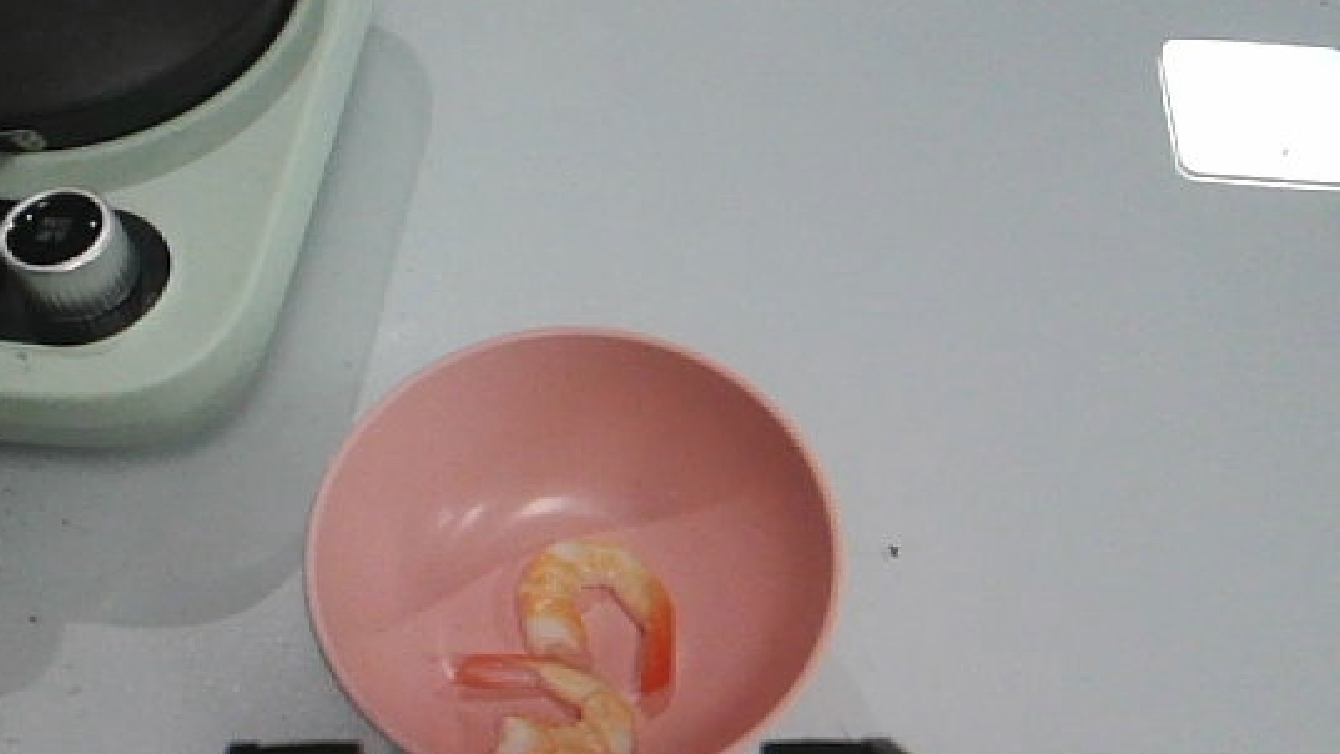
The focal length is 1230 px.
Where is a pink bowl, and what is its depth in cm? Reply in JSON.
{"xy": [537, 438], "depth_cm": 35.6}
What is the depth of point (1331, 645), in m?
0.349
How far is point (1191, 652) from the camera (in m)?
0.349
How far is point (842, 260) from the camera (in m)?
0.428
